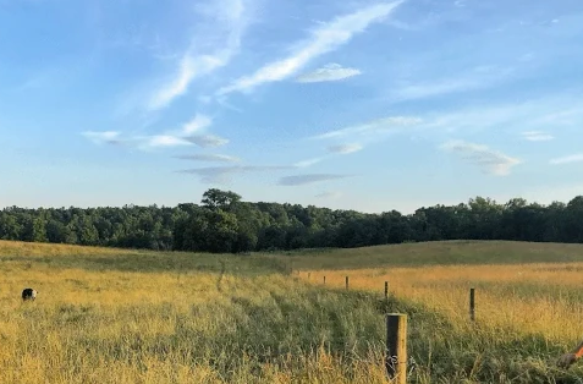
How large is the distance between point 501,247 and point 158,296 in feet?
182

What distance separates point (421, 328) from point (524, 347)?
2452mm

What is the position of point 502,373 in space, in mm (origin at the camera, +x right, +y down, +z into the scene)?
(3185, 2766, 8697)

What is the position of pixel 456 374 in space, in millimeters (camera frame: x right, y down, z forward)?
(2311, 2590, 8038)

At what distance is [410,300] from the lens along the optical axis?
55.7ft

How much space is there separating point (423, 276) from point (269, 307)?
17349 millimetres

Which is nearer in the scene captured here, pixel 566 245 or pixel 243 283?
pixel 243 283

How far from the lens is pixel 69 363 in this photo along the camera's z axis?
269 inches

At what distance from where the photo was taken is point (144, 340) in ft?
37.5

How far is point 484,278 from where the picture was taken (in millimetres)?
30015

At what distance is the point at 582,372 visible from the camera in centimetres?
855

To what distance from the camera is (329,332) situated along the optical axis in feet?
40.6

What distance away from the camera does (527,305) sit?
13.9 meters

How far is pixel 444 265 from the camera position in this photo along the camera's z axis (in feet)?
158

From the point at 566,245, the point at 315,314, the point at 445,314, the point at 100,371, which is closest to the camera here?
the point at 100,371

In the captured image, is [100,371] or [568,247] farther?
[568,247]

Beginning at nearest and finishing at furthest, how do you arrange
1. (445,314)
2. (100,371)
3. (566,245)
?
1. (100,371)
2. (445,314)
3. (566,245)

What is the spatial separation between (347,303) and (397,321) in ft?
42.4

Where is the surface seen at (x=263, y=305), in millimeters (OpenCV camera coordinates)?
(-1018, 4036, 19733)

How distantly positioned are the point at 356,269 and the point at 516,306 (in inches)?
1397

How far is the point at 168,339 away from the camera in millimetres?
11346

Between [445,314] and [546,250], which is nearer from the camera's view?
[445,314]

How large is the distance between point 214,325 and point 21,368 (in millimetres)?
7337
